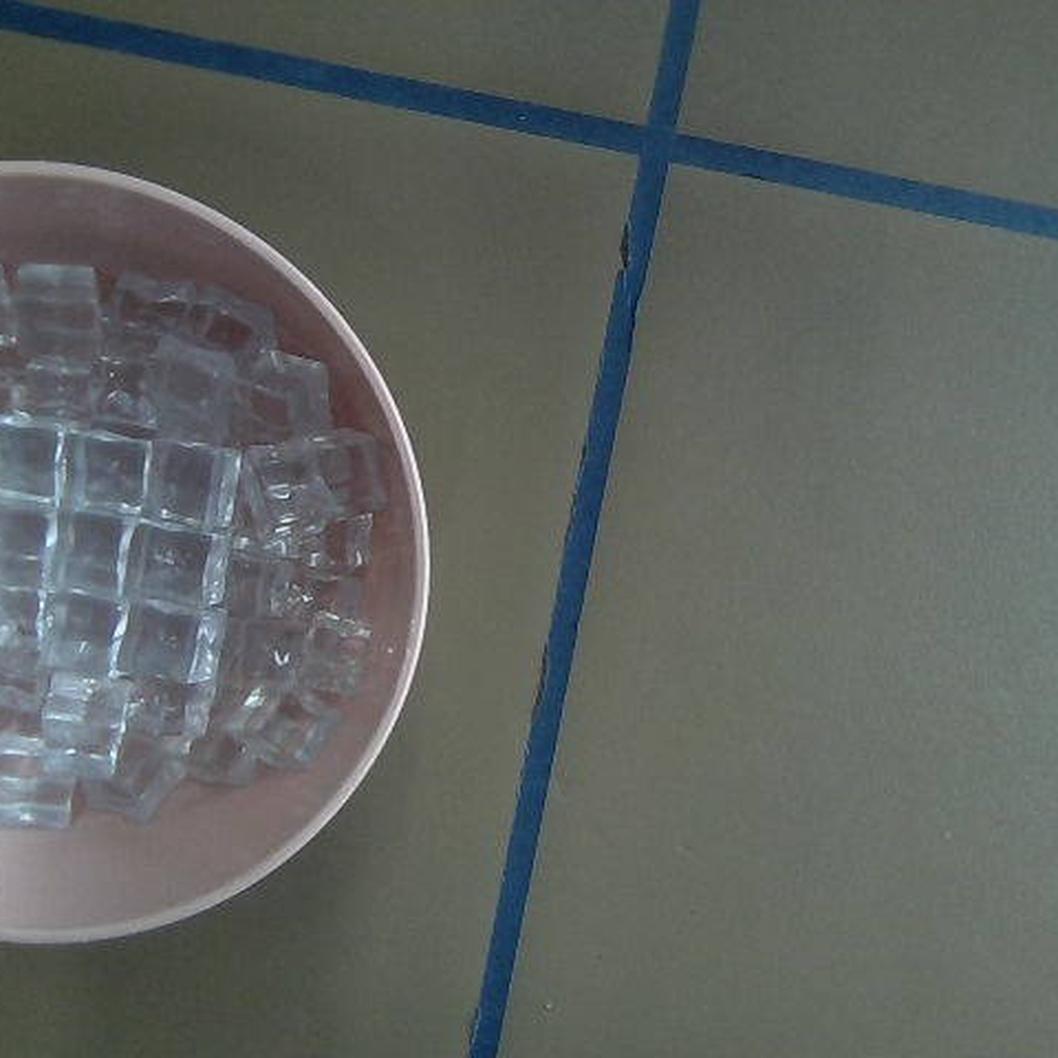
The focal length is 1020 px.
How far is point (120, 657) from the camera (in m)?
0.311
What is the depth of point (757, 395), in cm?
35.9
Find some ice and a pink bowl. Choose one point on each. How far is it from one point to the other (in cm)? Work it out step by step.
Ice: pixel (23, 787), depth: about 30.9 cm
Pink bowl: pixel (111, 876), depth: about 29.2 cm
Gap across the image: about 4.0 cm
Depth gap = 30.9 - 29.2 = 1.7 cm
Straight-line distance = sqrt(gap across the image^2 + depth gap^2) = sqrt(4.0^2 + 1.7^2) = 4.3 cm
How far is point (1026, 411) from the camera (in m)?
0.363
